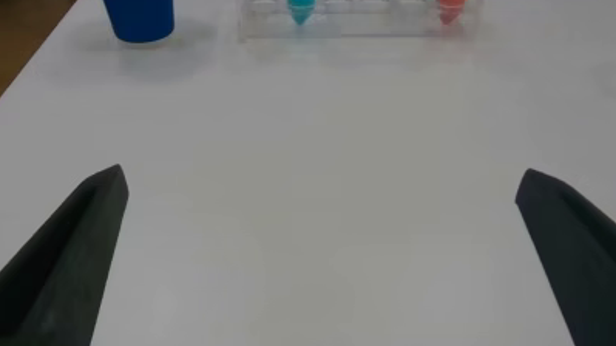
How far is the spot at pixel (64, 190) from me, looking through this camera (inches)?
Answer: 13.0 in
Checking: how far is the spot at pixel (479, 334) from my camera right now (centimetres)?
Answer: 25.7 cm
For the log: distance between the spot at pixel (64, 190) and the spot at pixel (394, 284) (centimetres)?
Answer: 22.6 cm
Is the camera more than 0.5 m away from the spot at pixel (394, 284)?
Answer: no
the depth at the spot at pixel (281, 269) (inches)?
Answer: 11.2 in
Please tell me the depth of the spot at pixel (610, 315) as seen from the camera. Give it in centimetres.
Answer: 9.4 cm
